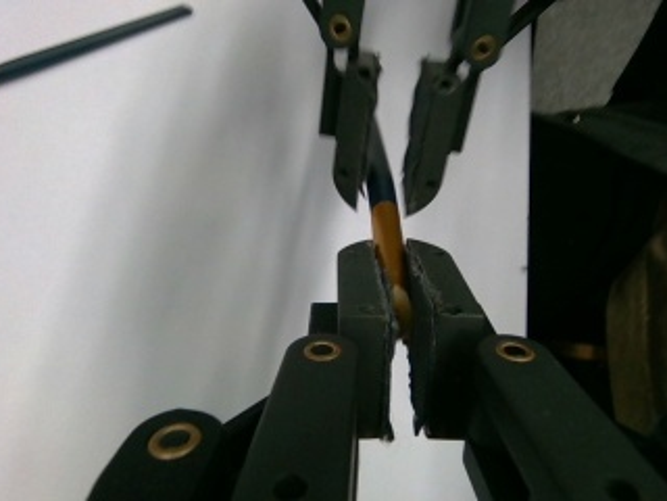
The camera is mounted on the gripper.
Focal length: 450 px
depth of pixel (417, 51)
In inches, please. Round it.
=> Its depth is about 10 inches.
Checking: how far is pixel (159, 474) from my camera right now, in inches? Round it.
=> Its depth is about 2 inches.
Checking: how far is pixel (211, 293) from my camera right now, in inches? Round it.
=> Close to 8 inches.
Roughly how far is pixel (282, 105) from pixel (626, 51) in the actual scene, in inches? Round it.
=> Somewhere around 45 inches.
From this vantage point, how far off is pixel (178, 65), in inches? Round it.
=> Somewhere near 9 inches.
